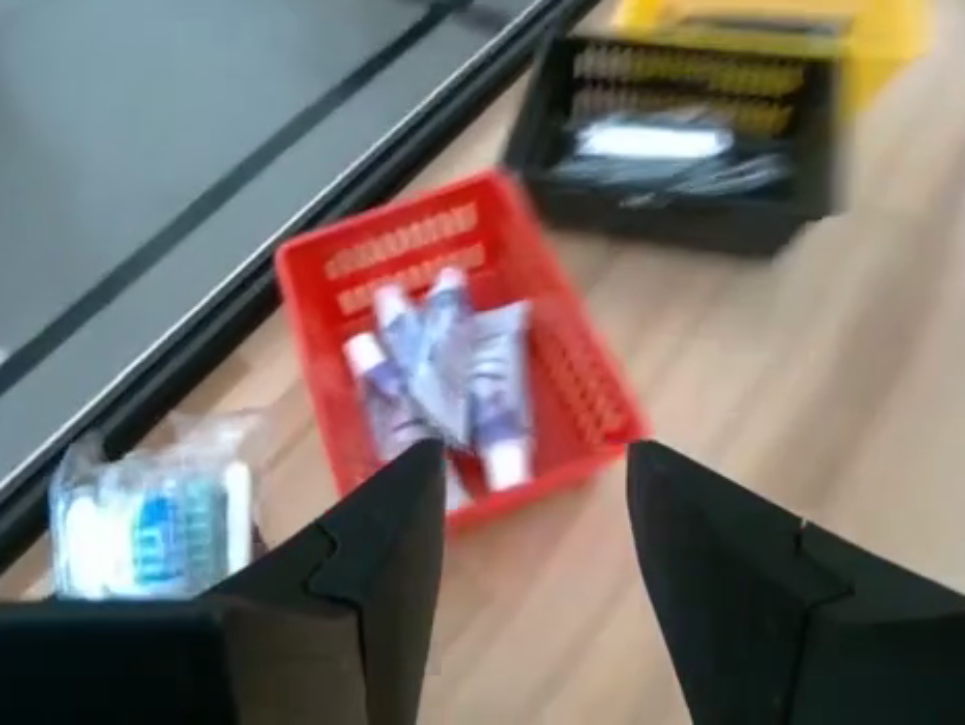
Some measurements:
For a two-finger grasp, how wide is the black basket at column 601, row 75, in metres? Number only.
0.155
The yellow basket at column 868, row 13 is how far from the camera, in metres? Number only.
0.392
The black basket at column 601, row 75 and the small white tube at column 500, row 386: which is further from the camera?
black basket
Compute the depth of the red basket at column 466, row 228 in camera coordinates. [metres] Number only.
0.329
